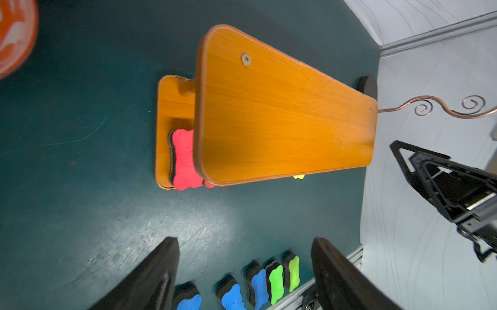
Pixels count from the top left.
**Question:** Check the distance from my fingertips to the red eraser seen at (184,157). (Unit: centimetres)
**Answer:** 14.5

